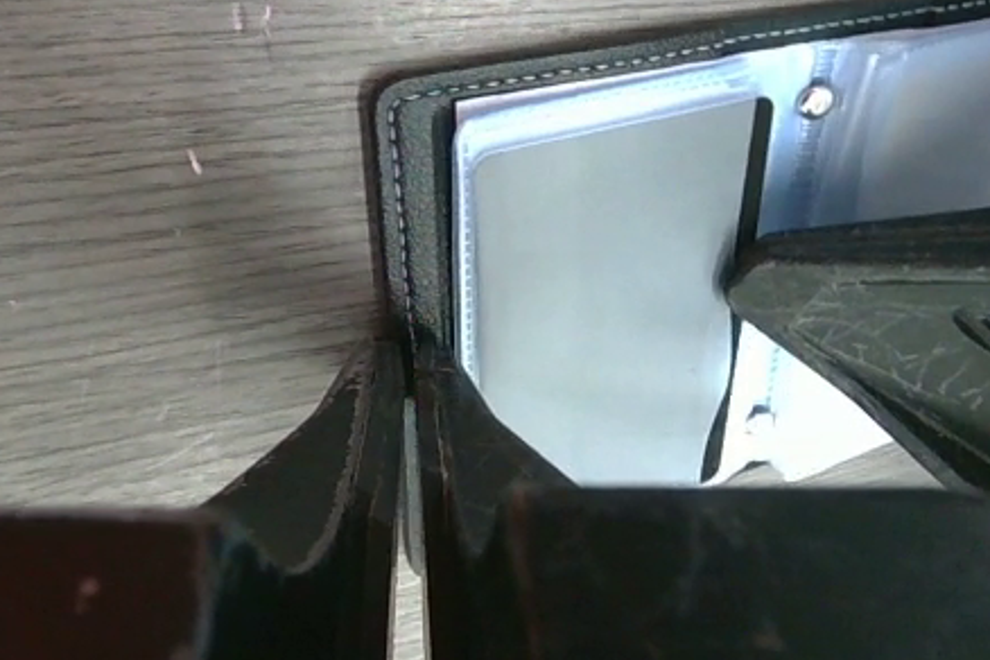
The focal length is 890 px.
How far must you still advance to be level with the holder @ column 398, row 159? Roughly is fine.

About 15 millimeters

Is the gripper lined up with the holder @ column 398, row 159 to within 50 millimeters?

Yes

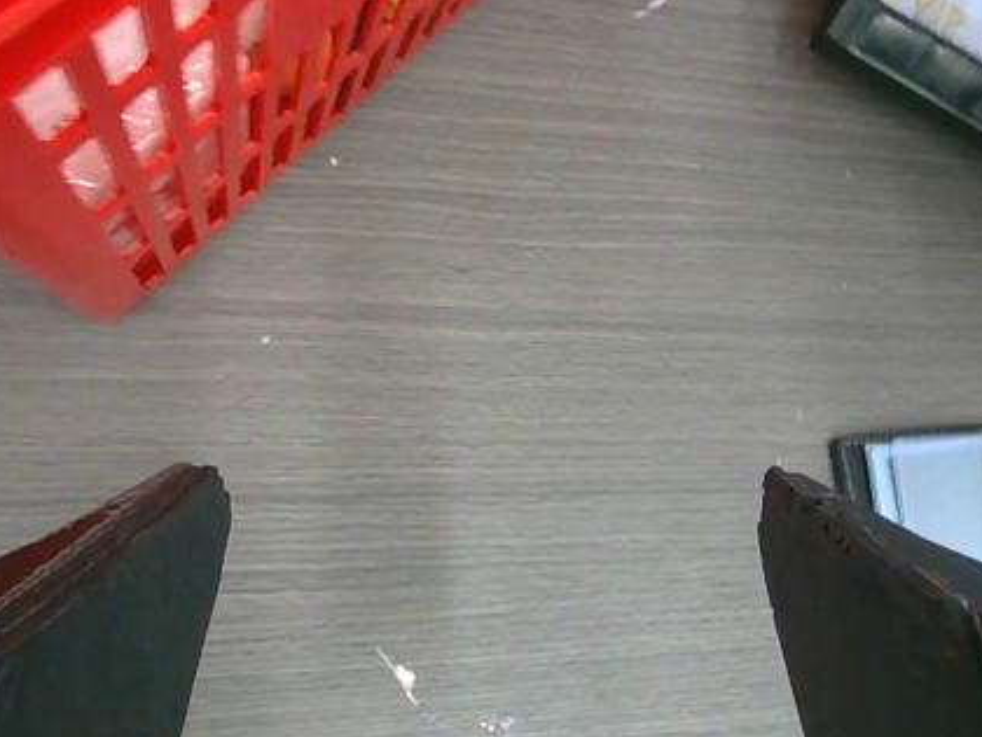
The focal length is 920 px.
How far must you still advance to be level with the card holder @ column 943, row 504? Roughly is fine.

About 114 millimeters

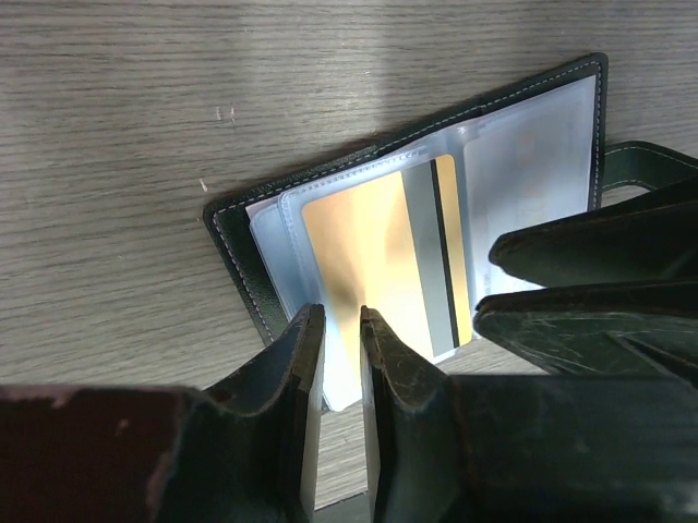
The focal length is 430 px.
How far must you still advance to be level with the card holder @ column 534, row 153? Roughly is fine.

About 52 millimeters

